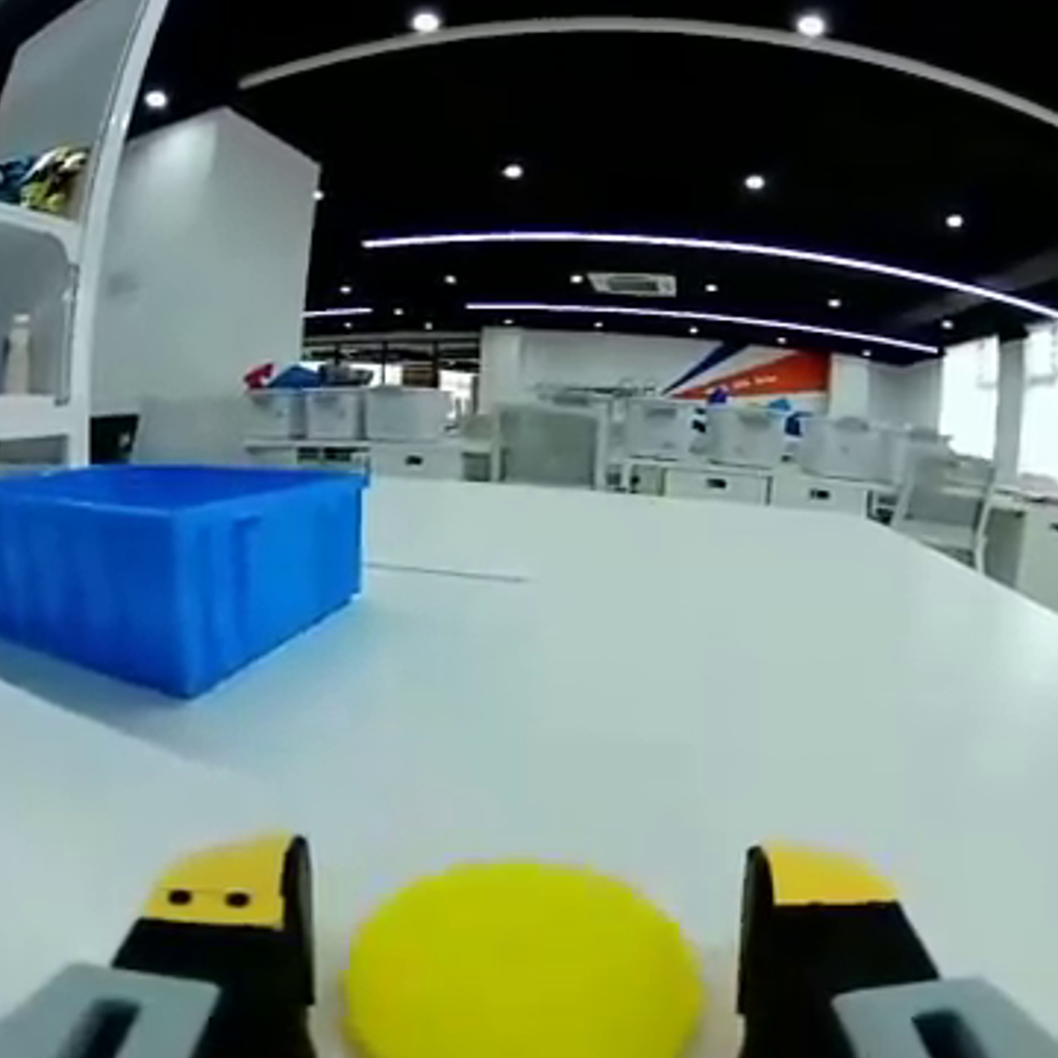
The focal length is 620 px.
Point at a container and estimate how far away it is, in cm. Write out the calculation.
Location: (404, 412)
Edges: (365, 412), (448, 412)
Size in pixels = 448 - 365 = 83 px
Actual size: about 37.5 cm
Depth = focal length * actual size / size in pixels = 620 * 37.5 / 83 = 280.1 cm
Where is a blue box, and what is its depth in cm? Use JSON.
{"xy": [160, 577], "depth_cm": 20.0}
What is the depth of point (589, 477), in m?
2.349
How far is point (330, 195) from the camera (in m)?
4.276
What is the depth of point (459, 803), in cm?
17.3
